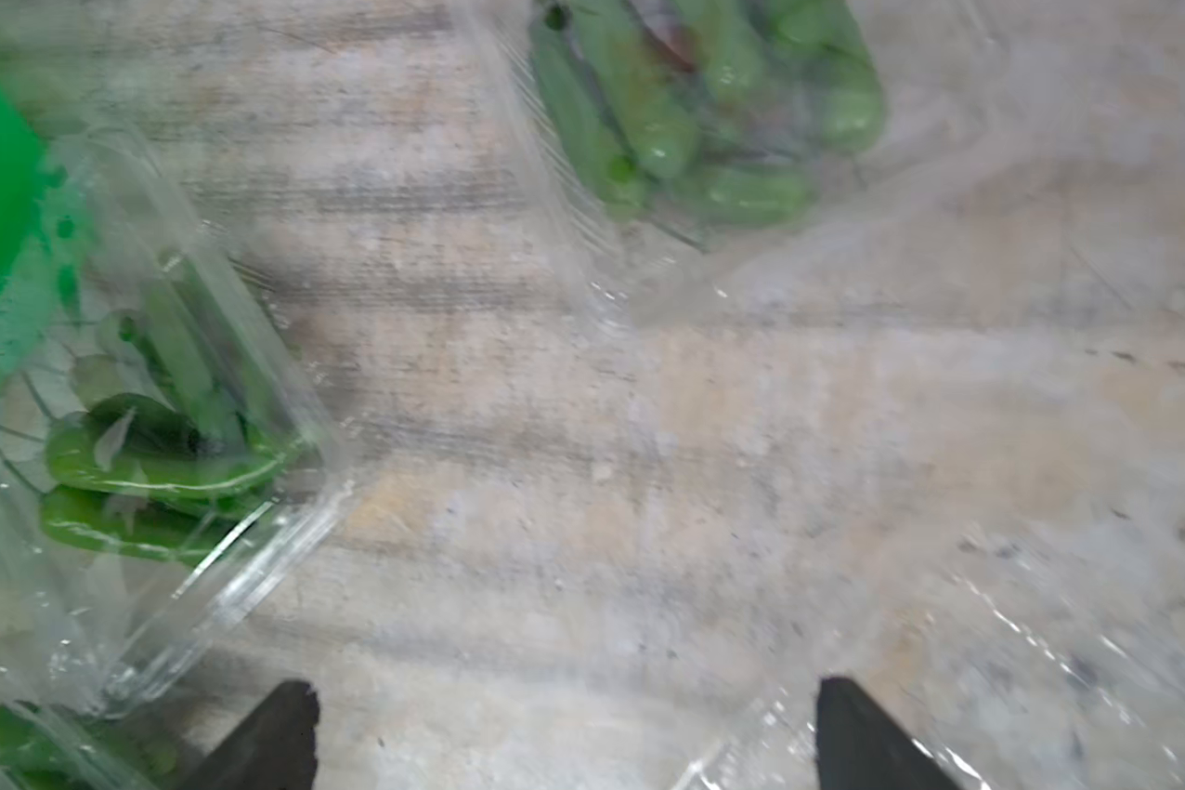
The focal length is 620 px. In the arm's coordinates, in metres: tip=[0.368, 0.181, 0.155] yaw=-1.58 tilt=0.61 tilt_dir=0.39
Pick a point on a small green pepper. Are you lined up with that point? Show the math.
Small green pepper: pixel (649, 111)
Going straight down, the gripper lands at: (665, 553)
Error right in the picture ≈ 0.000 m
Error up in the picture ≈ 0.139 m
Picture right, in the arm's axes = (cos(yaw), sin(yaw)) = (cos(-1.58), sin(-1.58)) = (-0.009, -1.000)
Picture up, in the arm's axes = (-sin(yaw), cos(yaw)) = (1.000, -0.009)
Move = error right · picture right + error up · picture up = 0.000 · (-0.009, -1.000) + 0.139 · (1.000, -0.009) = (0.139, -0.001) m
Target = tip + move = (0.368, 0.181) + (0.139, -0.001) = (0.507, 0.180) m
Distance to move = √(0.139² + (-0.001)²) = 0.139 m
Lined up (within 0.02 m)? 0.139 ≥ 0.02, so no
